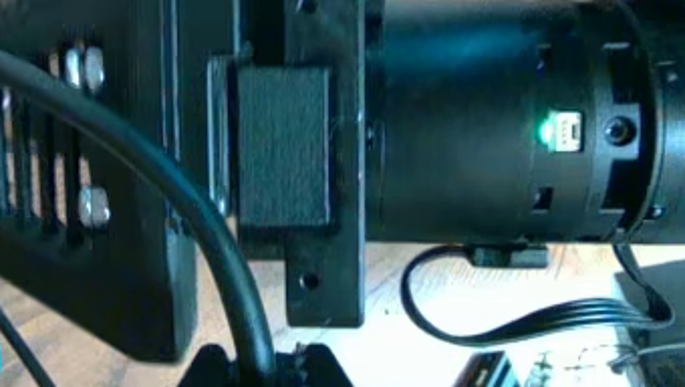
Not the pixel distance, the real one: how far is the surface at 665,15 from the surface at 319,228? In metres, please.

Around 0.079 metres, point to point.

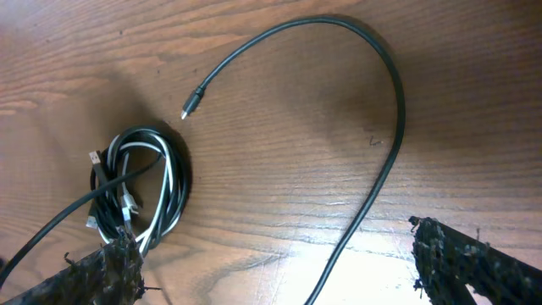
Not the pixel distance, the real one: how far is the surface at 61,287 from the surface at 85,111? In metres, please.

Around 0.328 metres, point to point.

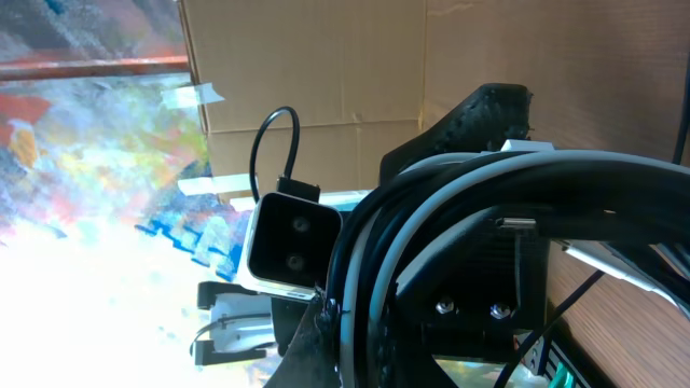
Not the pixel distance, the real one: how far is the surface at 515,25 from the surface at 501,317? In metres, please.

Around 0.468 metres, point to point.

